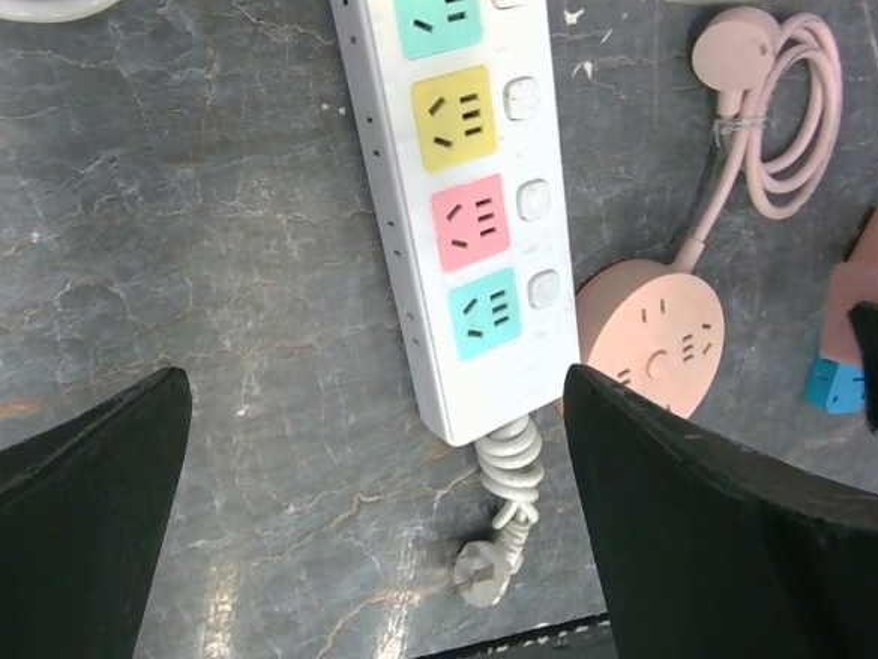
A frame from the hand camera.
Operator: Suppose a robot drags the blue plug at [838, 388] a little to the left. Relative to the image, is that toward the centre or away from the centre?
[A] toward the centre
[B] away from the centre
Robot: [A]
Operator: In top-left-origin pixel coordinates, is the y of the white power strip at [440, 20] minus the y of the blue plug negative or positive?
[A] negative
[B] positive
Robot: [A]
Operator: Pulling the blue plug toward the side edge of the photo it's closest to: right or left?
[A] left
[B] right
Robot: [B]
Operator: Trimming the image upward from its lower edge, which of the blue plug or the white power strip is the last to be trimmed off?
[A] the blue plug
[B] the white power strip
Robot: [B]
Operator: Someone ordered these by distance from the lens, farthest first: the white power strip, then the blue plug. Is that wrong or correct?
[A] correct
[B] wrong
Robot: [B]
